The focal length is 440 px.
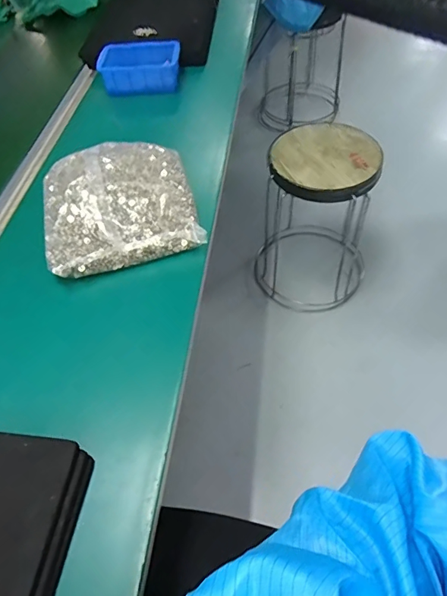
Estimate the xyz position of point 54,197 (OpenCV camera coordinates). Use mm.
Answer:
(-224, -133, 578)

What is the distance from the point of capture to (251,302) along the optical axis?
1.371m

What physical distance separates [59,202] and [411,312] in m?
1.224

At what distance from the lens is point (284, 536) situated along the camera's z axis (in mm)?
238

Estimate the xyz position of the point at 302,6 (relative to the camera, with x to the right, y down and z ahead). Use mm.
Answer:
(263, -972, 1452)

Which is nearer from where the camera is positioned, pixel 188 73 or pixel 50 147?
pixel 50 147

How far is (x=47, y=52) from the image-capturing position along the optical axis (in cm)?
100.4

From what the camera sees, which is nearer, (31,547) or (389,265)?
(31,547)

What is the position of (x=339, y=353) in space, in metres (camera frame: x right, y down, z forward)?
(0.363, 0.175, 1.368)

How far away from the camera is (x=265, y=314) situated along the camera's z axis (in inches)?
54.15

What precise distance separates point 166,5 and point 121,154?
55.1 cm

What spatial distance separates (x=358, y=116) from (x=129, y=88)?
60.40 inches

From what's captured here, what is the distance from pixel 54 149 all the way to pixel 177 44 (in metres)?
0.310

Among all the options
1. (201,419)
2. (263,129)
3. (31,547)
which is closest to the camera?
(31,547)

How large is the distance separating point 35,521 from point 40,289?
0.275 meters

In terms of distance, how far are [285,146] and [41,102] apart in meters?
0.599

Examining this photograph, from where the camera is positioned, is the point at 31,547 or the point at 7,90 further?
the point at 7,90

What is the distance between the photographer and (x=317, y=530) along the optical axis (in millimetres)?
237

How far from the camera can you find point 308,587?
6.61 inches

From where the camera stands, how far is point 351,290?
1.419 m

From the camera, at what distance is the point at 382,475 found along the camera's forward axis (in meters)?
0.283

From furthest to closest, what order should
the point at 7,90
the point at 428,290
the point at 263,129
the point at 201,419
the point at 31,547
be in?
1. the point at 263,129
2. the point at 428,290
3. the point at 201,419
4. the point at 7,90
5. the point at 31,547

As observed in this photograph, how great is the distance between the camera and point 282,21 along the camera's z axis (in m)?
1.489
